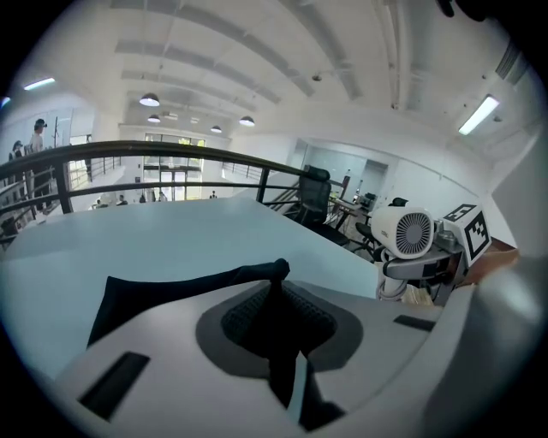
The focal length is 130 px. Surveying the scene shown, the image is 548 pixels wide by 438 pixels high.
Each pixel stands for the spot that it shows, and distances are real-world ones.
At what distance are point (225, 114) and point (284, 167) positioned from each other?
6610 mm

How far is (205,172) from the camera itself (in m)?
6.996

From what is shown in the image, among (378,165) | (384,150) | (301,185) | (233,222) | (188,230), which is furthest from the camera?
(378,165)

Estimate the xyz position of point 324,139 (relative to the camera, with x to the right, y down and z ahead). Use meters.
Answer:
(1.537, -2.508, 3.662)

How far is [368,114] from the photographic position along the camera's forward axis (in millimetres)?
2647

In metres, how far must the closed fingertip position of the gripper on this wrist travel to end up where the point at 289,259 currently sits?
0.287

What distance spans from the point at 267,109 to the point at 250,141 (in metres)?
1.682

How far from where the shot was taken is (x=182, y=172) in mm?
6570

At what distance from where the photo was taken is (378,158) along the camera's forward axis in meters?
3.967

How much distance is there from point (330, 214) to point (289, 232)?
3360 mm

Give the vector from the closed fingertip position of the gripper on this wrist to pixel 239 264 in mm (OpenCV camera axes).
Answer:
(-104, 72, 208)

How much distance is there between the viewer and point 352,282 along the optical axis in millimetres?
330

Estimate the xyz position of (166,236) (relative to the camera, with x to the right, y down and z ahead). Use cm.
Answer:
(-33.6, 6.1, 32.4)

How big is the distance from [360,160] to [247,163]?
5.253m

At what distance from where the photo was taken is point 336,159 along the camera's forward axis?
4.906 m

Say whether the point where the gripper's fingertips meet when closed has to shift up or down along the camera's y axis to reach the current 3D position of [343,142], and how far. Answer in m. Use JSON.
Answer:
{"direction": "up", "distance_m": 2.286}

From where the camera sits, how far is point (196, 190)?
694.2cm

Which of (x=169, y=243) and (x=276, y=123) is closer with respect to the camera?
(x=169, y=243)

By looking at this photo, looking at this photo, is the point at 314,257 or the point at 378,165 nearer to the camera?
the point at 314,257

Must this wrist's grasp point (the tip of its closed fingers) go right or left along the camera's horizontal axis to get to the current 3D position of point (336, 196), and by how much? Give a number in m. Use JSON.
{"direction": "right", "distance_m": 1.081}

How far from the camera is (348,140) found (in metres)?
3.206

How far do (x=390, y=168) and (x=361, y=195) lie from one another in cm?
176.1

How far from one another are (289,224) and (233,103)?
6477 mm

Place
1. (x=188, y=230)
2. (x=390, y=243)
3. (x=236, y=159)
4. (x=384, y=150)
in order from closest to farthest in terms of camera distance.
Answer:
(x=390, y=243) → (x=188, y=230) → (x=236, y=159) → (x=384, y=150)

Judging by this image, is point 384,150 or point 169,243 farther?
point 384,150

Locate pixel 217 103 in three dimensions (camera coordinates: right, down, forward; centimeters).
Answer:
(-268.4, -512.5, 444.2)

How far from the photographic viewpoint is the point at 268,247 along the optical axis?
1.364 feet
